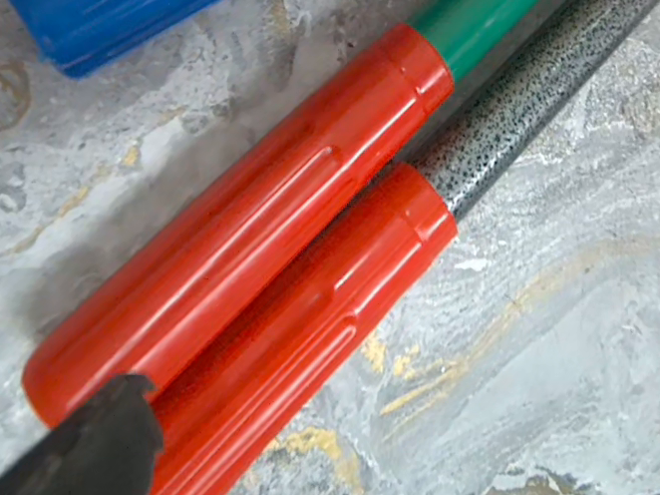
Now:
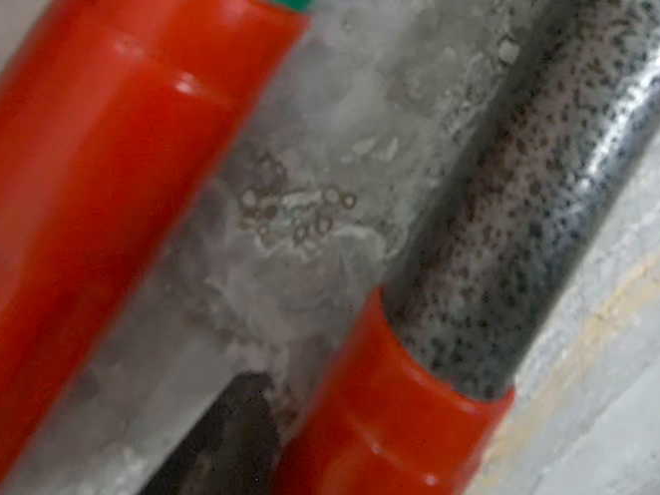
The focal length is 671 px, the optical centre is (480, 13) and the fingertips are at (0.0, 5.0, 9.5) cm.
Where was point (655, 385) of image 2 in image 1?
[532, 356]
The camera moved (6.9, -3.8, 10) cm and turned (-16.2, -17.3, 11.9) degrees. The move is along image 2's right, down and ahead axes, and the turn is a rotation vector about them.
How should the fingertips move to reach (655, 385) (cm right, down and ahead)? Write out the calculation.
In image 1: (532, 356)
Lens distortion: small
Without the rotation = (532, 356) rotated by (16.2, 17.3, -11.9) degrees = (783, 122)
Parallax in y = 122 − 385 = -263 px
Pixels from centre = 122 − 13 = 109 px
Depth = (focal length × move down − pixels from centre × move ahead) / parallax = (671 × (-3.8) − 109 × 10) / (-263) = (-2549.8 − 1090) / (-263) = -3639.8 / (-263) = 13.8 cm
Right of the camera ≈ 3.6 cm
Down from the camera ≈ 7.2 cm
From the fingertips = (right, down, depth) − fingertips = (3.6, 7.2, 13.8) − (0.0, 5.0, 9.5) = (3.6, 2.2, 4.3) cm
Between the fingers? no
